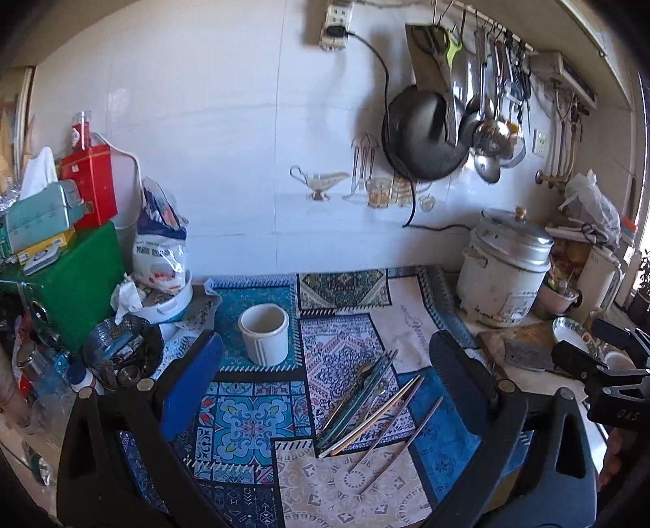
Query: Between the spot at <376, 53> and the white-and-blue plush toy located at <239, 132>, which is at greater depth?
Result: No white-and-blue plush toy in this image.
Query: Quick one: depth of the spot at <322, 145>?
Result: 50.1 cm.
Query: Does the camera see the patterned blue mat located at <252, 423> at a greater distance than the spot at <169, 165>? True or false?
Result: False.
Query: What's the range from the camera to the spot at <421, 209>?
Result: 61.0 cm.
